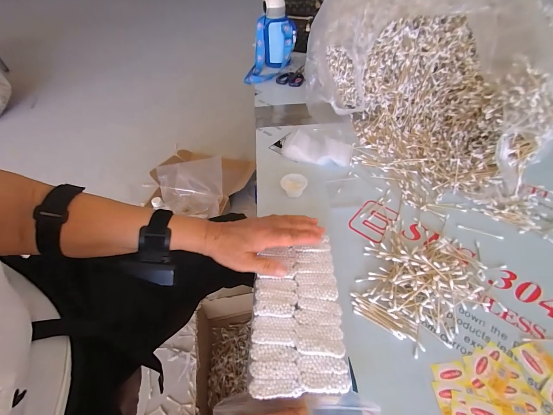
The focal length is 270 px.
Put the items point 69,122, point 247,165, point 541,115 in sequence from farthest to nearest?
point 69,122, point 247,165, point 541,115

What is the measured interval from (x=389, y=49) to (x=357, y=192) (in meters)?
0.38

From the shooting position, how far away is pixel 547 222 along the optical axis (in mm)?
492

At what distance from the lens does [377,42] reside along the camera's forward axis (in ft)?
2.12

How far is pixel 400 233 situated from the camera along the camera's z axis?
492mm

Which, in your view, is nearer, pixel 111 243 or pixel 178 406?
pixel 111 243

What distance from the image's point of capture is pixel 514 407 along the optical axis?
0.32 metres

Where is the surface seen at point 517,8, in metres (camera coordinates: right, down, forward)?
(0.509, -0.419, 0.561)

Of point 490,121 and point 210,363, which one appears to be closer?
point 490,121

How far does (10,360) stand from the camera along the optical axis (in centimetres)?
17.2

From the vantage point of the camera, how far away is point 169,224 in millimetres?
330

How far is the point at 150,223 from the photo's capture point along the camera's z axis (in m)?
0.33

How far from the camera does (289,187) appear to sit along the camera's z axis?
0.54 metres

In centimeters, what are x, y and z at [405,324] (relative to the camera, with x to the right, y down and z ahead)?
(18.7, 17.1, 38.8)

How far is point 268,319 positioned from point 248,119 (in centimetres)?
195.9

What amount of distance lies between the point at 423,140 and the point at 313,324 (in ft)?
1.74

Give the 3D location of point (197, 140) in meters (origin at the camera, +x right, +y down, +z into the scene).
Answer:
(-0.606, -0.510, 2.035)

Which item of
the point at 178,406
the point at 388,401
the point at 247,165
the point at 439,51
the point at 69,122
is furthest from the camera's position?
the point at 69,122

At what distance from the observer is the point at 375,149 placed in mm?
640

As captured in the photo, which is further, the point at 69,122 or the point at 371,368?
the point at 69,122

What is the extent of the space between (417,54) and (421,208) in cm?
38.4

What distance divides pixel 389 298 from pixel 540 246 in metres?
0.30

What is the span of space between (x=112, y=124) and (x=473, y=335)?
209.8 cm
